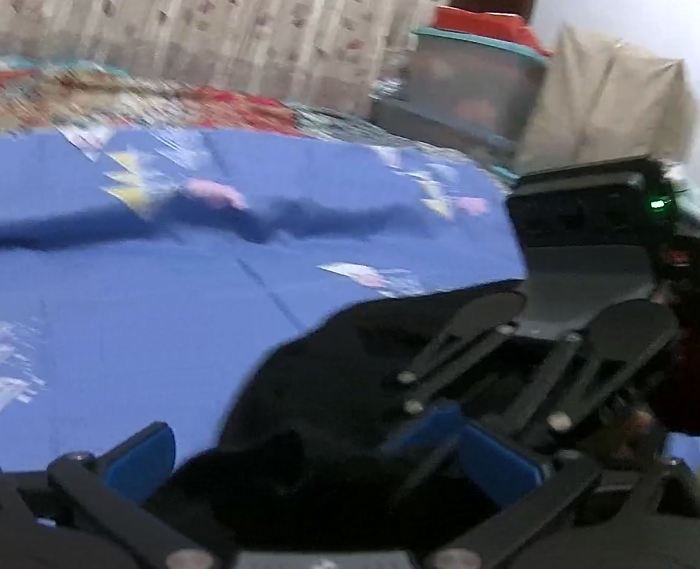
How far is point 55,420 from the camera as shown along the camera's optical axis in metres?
0.251

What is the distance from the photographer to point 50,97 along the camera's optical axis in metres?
0.702

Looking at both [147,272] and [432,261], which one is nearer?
[147,272]

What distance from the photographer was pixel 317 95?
1540mm

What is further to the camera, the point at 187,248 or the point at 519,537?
the point at 187,248

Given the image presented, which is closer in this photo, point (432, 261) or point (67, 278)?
point (67, 278)

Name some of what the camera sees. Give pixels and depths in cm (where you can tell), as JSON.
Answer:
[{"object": "blue bedsheet", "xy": [99, 280], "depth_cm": 42.9}, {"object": "black pants", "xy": [312, 365]}]

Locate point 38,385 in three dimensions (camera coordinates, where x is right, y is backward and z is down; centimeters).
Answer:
(-23.1, -27.2, 7.1)

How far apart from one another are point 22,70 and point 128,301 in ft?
2.842

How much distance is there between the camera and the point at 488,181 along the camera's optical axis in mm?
1092

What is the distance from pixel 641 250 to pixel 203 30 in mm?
1385

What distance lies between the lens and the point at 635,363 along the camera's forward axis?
0.460ft

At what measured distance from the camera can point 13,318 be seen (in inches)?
12.82

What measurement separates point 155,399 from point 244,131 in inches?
20.87

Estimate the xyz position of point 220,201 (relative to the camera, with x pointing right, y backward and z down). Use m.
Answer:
(-0.172, -0.588, -0.113)

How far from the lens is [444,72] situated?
1407 millimetres

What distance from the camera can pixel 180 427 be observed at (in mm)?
293

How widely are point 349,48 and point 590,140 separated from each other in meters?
0.925
